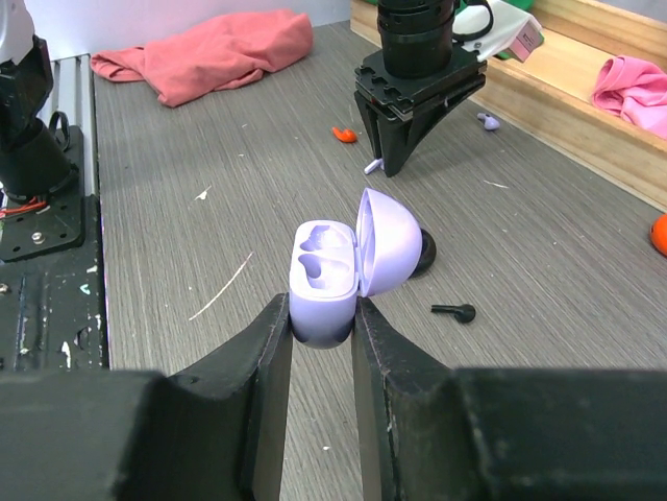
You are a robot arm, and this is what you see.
What distance separates the spot at [505, 72] from the camera? -> 439mm
does the spot at [626, 228] sit closer to the lens than the spot at [217, 80] does
True or false? -> true
The spot at [588, 125] or the spot at [302, 406]: which one is nearer the camera? -> the spot at [302, 406]
how far the spot at [463, 209] from the spot at [626, 228] -> 142mm
Camera-to-spot at [304, 214] range? -> 388mm
What distance is the spot at [463, 209] from the camera at? -> 383mm
